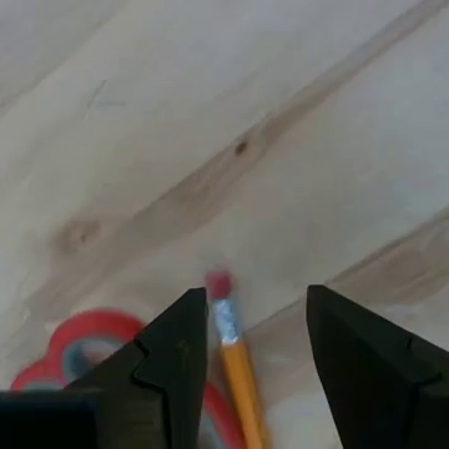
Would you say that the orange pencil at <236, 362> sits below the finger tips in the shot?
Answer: Yes.
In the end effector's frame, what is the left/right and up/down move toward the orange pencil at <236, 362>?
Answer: 0.4 cm left, 2.6 cm down.
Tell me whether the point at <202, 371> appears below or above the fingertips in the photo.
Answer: Below.
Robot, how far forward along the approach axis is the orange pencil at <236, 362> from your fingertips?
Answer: 0.6 cm.
